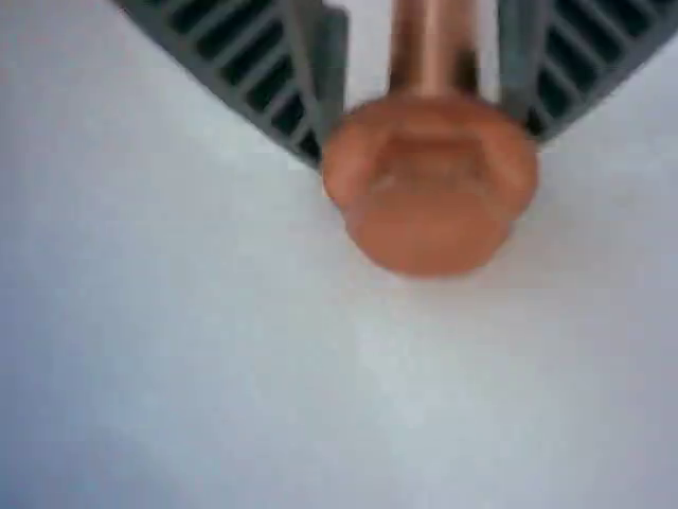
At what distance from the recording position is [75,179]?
124 millimetres

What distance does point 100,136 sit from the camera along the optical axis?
11.8 cm

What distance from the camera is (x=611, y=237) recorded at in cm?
13.4

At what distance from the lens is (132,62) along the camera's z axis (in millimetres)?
109

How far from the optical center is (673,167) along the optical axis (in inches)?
4.87

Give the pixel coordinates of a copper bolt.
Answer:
[429, 186]

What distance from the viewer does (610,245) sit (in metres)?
0.136

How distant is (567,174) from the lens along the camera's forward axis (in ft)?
0.411
